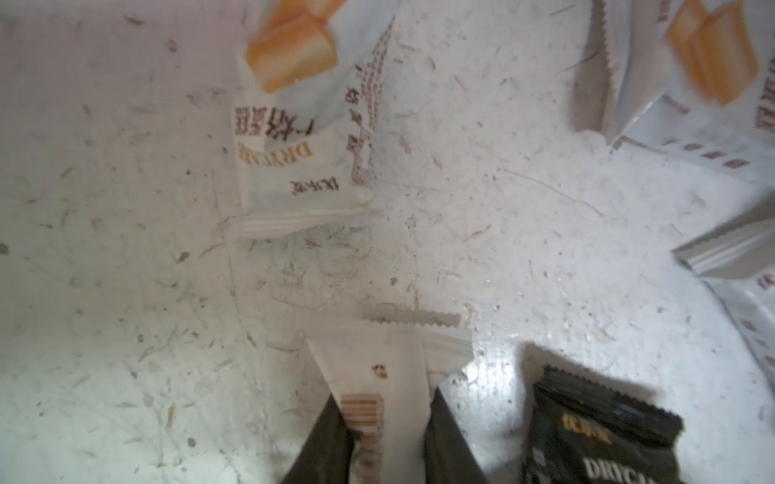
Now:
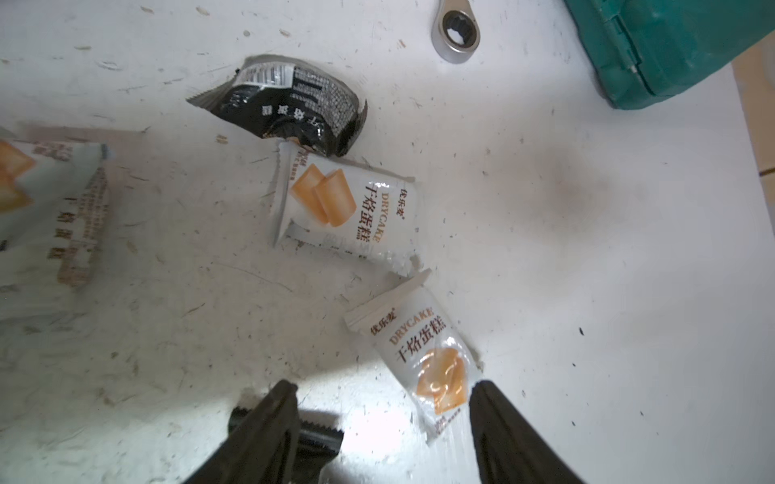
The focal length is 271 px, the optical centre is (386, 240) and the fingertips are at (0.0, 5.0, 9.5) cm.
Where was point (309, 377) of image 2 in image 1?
[620, 337]
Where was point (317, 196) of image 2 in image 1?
[695, 51]
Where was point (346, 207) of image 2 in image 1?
[741, 71]
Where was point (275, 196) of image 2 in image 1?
[612, 59]
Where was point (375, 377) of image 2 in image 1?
[711, 349]
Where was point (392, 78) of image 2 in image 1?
out of view
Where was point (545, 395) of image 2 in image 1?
out of view
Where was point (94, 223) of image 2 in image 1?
[374, 108]
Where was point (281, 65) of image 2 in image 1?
out of view
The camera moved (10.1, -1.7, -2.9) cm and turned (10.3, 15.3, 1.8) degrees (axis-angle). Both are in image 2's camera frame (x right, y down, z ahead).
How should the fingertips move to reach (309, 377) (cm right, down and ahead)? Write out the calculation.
Same point in image 1: (620, 337)
Lens distortion: small
Without the rotation = (620, 337) rotated by (-10.3, -15.3, -1.8) degrees = (530, 368)
Disparity in x = 530 - 309 = 221 px
Pixels from centre = 530 - 386 = 144 px
Depth = (focal length × move right - pixels from centre × move ahead) / disparity = (271 × 10.1 - 144 × (-2.9)) / 221 = (2737.1 - (-417.6)) / 221 = 3154.7 / 221 = 14.3 cm
Right of the camera ≈ -4.0 cm
Down from the camera ≈ 6.8 cm
From the fingertips = (right, down, depth) - fingertips = (-4.0, 6.8, 14.3) - (0.0, 5.0, 9.5) = (-4.0, 1.8, 4.8) cm
Is that point where the fingertips would close? no
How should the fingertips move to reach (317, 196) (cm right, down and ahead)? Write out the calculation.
Same point in image 1: (695, 51)
Lens distortion: small
Without the rotation = (695, 51) rotated by (-10.3, -15.3, -1.8) degrees = (544, 139)
Disparity in x = 544 - 317 = 227 px
Pixels from centre = 544 - 386 = 158 px
Depth = (focal length × move right - pixels from centre × move ahead) / disparity = (271 × 10.1 - 158 × (-2.9)) / 227 = (2737.1 - (-458.2)) / 227 = 3195.3 / 227 = 14.1 cm
Right of the camera ≈ -3.6 cm
Down from the camera ≈ -2.1 cm
From the fingertips = (right, down, depth) - fingertips = (-3.6, -2.1, 14.1) - (0.0, 5.0, 9.5) = (-3.6, -7.1, 4.6) cm
Is that point where the fingertips would close? no
